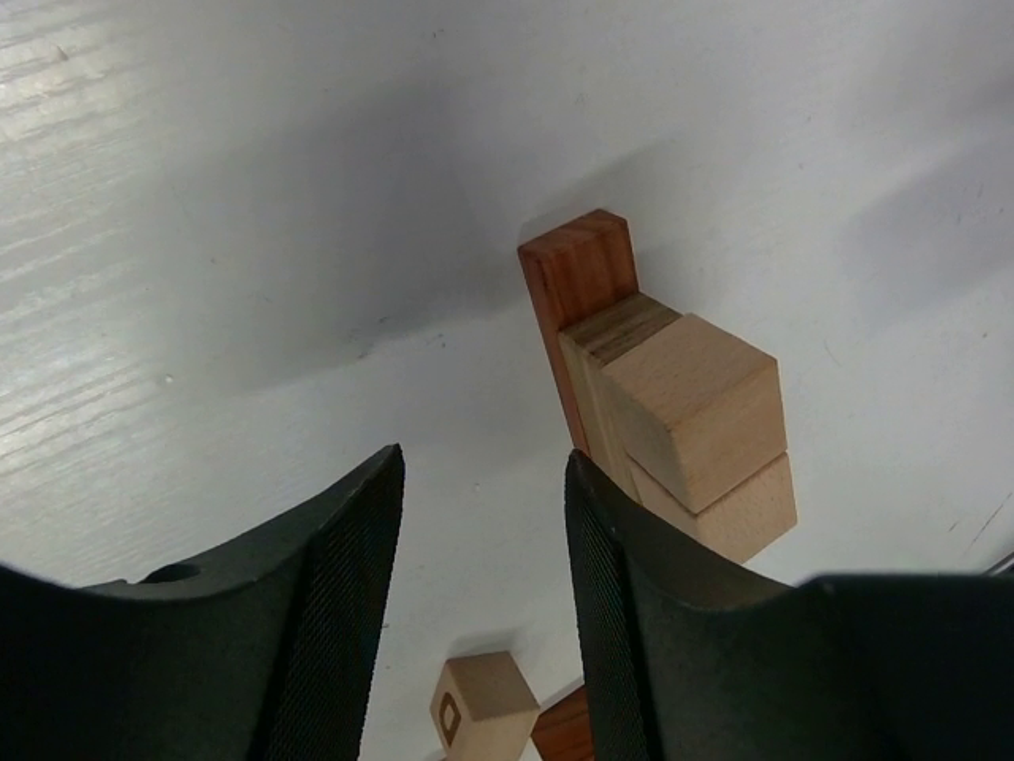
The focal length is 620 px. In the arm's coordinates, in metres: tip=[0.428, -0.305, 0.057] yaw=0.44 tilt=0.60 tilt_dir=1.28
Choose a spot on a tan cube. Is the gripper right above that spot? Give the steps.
Tan cube: pixel (484, 709)
Where the gripper would land: (423, 383)
Gap right in the image ≈ 0.010 m
Gap up in the image ≈ -0.131 m
Image right, in the arm's axes = (cos(yaw), sin(yaw)) = (cos(0.44), sin(0.44)) = (0.905, 0.426)
Image up, in the arm's axes = (-sin(yaw), cos(yaw)) = (-0.426, 0.905)
Move = gap right × image right + gap up × image up = 0.010 × (0.905, 0.426) + (-0.131) × (-0.426, 0.905) = (0.065, -0.114) m
Goal = tip + move = (0.428, -0.305) + (0.065, -0.114) = (0.493, -0.419) m
Length of the move = √(0.065² + (-0.114)²) = 0.131 m
Lined up (within 0.02 m)? 0.131 ≥ 0.02, so no
